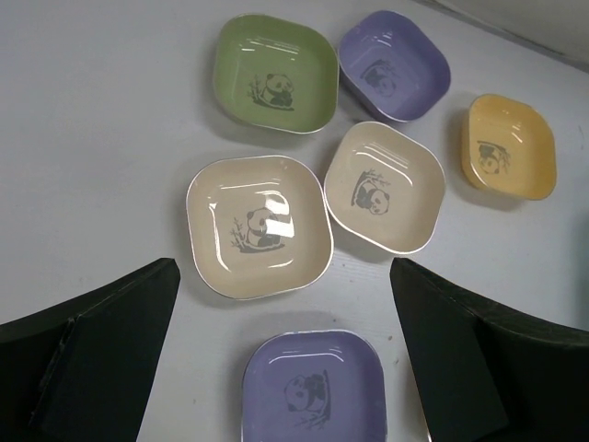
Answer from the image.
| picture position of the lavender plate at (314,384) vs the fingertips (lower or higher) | lower |
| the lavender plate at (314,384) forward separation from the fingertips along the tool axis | 0.025 m |
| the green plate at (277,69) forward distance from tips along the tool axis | 0.346 m |
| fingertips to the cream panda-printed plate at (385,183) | 0.329 m |
